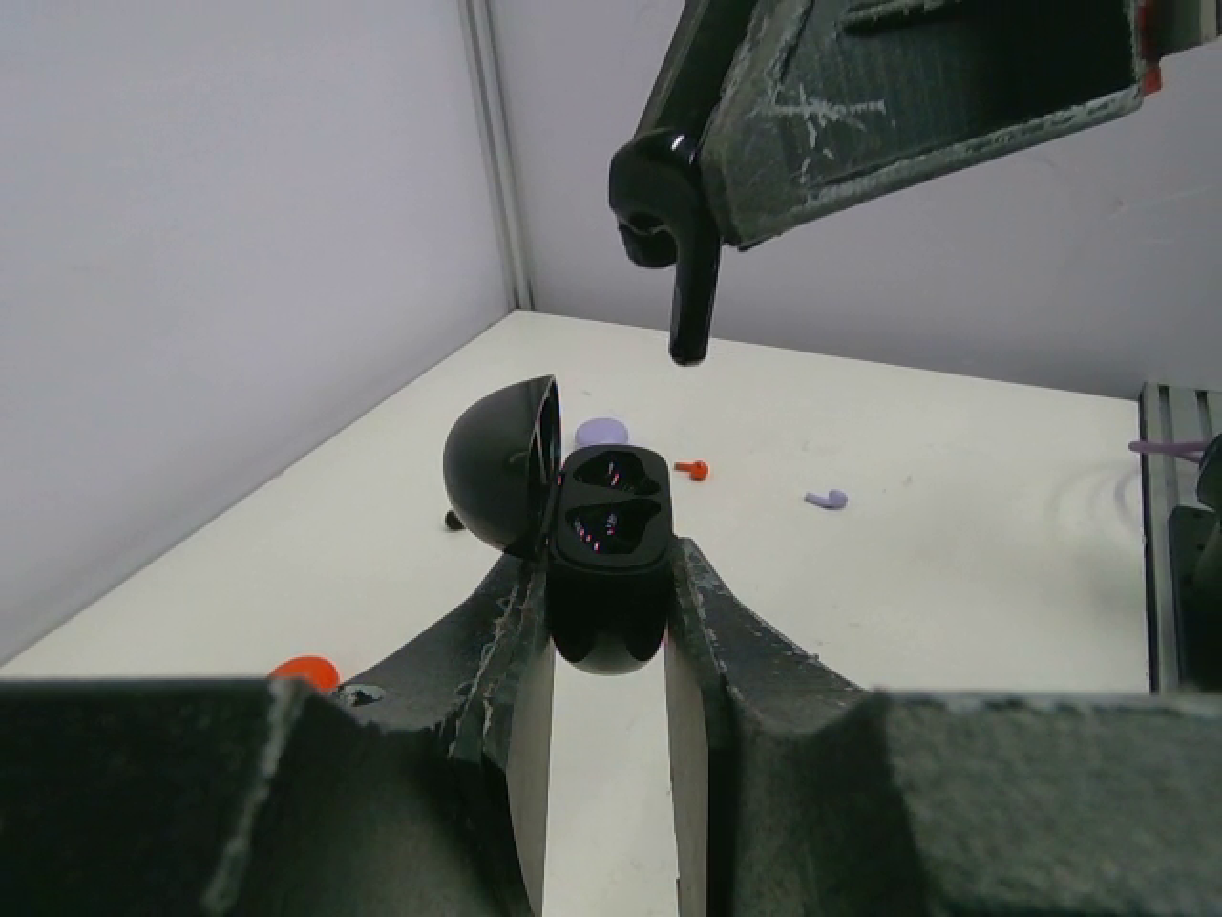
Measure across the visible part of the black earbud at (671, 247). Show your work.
Physical size ~ 3.4 cm
Edge pixels: (642, 133), (701, 359)
Size in the image = sqrt((701 - 642)**2 + (359 - 133)**2) = 234 px
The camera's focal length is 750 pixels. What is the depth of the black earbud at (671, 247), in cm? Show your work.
Depth = focal length * physical size / size in the image = 750 * 3.4 / 234 = 10.9 cm
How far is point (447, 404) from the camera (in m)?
0.799
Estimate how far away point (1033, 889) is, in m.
0.029
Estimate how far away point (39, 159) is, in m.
0.509
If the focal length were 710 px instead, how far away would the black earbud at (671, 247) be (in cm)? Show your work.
Depth = focal length * physical size / size in the image = 710 * 3.4 / 234 = 10.3 cm
